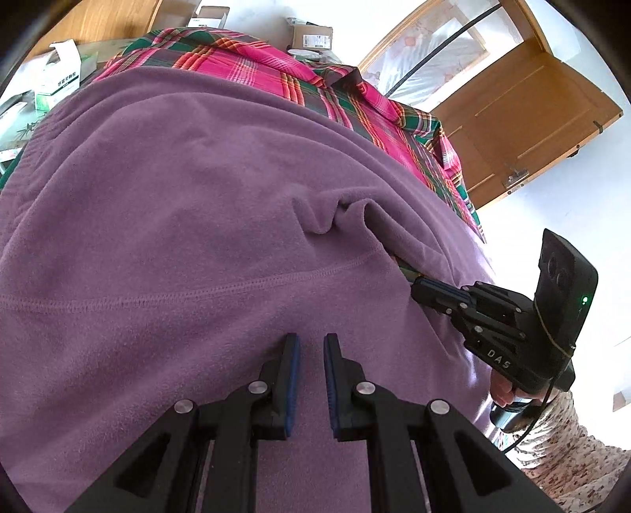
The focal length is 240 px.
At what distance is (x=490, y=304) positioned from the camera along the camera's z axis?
7.07 inches

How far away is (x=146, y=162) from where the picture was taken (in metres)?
0.107

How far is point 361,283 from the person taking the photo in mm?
159

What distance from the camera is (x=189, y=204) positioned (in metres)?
0.115

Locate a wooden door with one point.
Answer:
[532,118]

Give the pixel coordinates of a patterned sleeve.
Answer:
(559,434)

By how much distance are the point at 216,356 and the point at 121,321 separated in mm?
46

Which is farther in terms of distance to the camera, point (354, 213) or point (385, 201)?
point (385, 201)

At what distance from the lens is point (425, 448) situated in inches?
2.21

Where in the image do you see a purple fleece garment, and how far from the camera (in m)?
(205, 205), 0.119 m

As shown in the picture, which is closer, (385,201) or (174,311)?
(174,311)

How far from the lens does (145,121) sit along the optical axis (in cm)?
10.5

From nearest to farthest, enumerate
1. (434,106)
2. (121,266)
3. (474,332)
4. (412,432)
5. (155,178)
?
(412,432) → (121,266) → (155,178) → (474,332) → (434,106)

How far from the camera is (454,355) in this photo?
186mm

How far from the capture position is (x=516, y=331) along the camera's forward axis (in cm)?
13.7

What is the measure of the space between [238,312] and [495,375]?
228 mm

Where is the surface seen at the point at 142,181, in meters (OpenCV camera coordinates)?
(-0.096, -0.054, 0.104)

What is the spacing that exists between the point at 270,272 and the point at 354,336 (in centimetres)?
6.3

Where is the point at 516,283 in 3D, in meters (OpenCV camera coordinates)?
(1.201, 0.034, 1.051)

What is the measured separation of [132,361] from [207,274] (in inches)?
2.15
